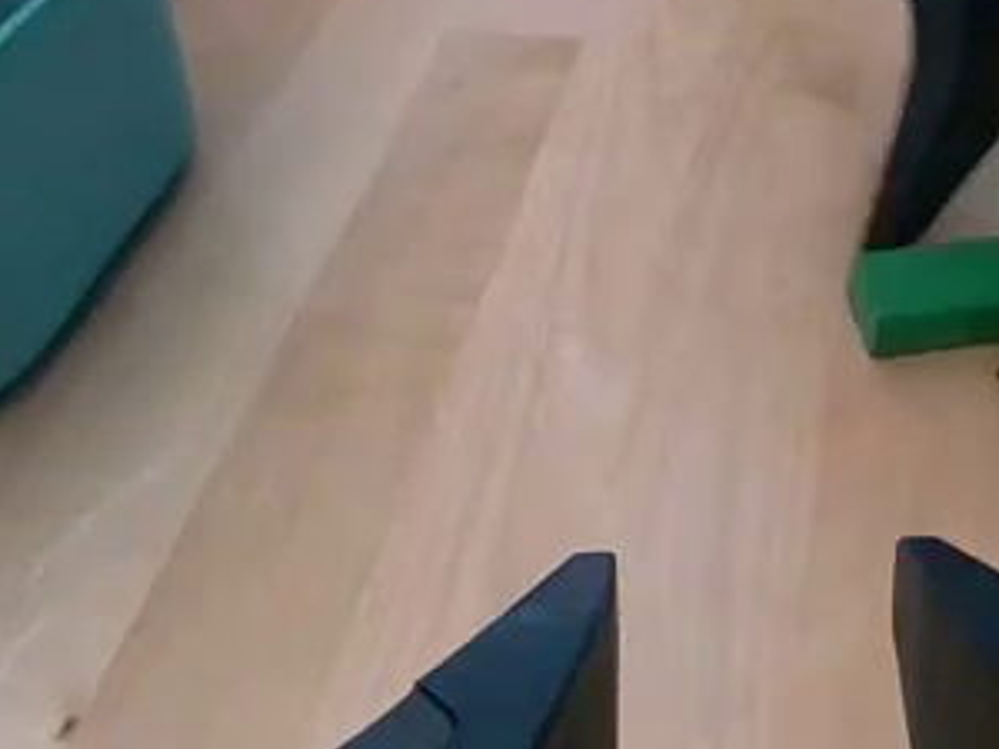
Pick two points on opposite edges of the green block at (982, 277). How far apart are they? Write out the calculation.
Physical size: about 2.6 cm
Edges: (978, 242), (990, 341)
Size in pixels = sqrt((990 - 978)^2 + (341 - 242)^2) = 100 px
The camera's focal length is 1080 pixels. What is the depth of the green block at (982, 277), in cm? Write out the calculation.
Depth = focal length * physical size / size in pixels = 1080 * 2.6 / 100 = 28.1 cm
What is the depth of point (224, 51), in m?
0.36
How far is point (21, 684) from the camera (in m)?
0.22
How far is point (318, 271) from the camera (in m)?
0.30
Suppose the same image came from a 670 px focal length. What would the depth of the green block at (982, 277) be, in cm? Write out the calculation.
Depth = focal length * physical size / size in pixels = 670 * 2.6 / 100 = 17.4 cm
